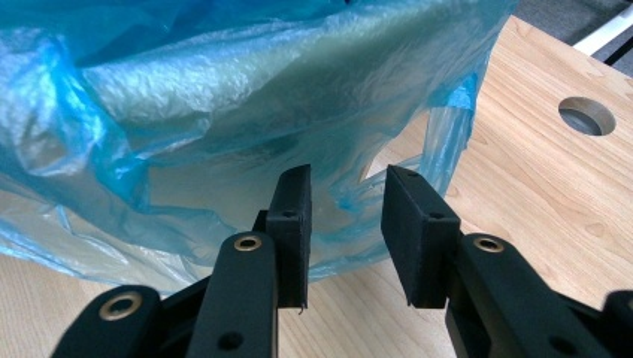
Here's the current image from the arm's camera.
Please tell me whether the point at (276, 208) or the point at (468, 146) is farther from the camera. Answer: The point at (468, 146)
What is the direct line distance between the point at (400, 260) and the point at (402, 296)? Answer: 6.1 inches
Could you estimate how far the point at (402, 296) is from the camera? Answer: 8.9 inches
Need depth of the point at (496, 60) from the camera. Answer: 13.8 inches
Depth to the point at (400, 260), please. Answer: 3.5 inches
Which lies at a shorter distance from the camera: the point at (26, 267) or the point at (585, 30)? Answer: The point at (26, 267)
